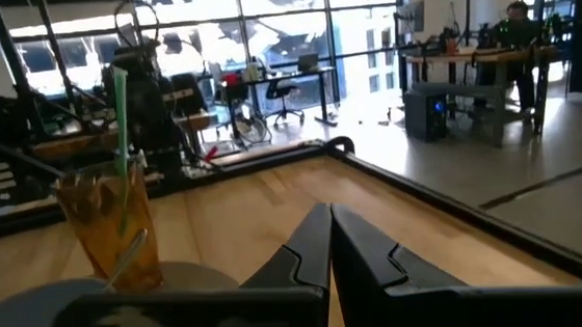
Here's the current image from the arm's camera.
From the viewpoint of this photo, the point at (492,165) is 2.76 meters away.
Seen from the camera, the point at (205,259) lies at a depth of 0.48 meters.
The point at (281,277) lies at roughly 0.06 meters from the camera.
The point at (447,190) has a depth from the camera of 2.44 meters.
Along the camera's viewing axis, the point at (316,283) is 0.06 meters out.
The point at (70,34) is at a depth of 4.03 meters.
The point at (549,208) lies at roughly 2.03 meters from the camera.
